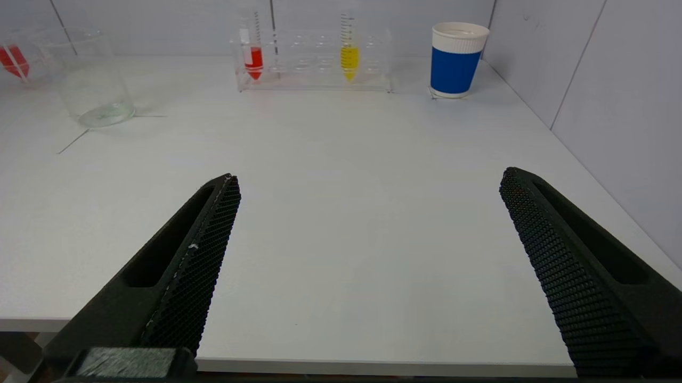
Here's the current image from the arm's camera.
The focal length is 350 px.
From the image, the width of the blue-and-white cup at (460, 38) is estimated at 6.3 centimeters.
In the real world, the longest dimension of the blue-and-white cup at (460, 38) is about 10.9 centimeters.
